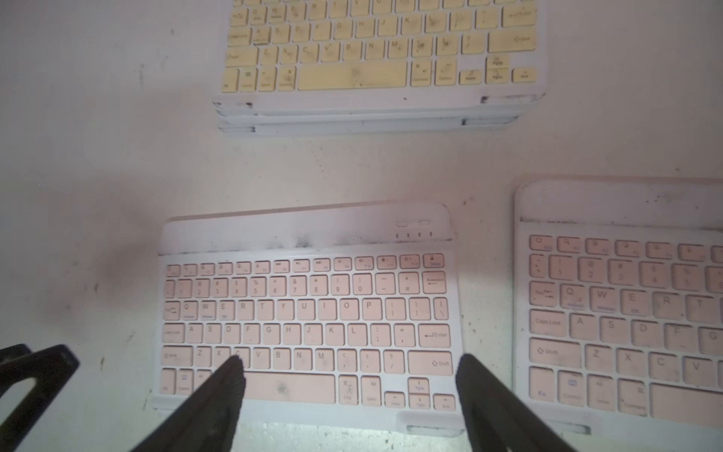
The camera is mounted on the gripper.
Q1. Lateral offset, tool tip to the white keyboard at pixel [337, 321]?
A1. left 1.1 centimeters

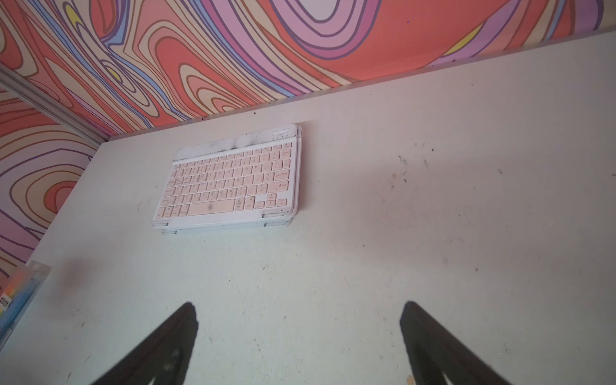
Q2. Lateral offset, tool tip to the white keyboard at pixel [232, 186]?
A2. left 10.6 centimeters

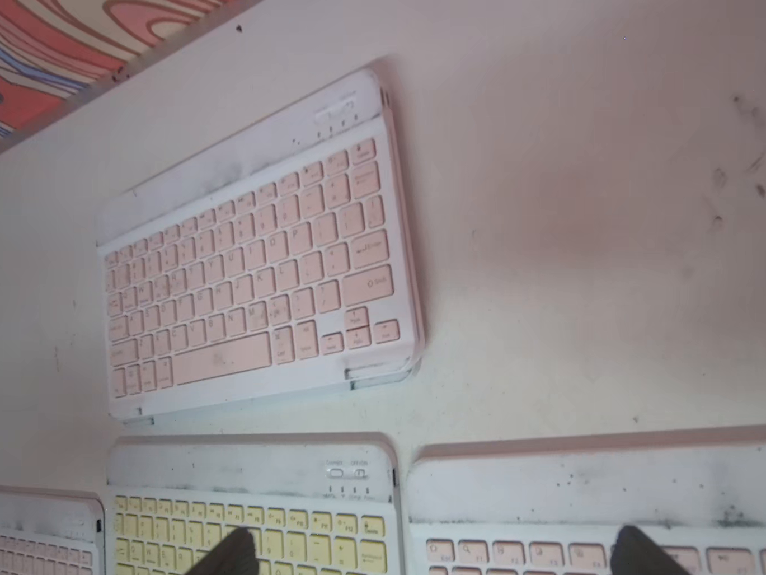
Q3. Lateral offset, tool tip to the white keyboard at pixel [262, 295]?
A3. left 10.4 centimeters

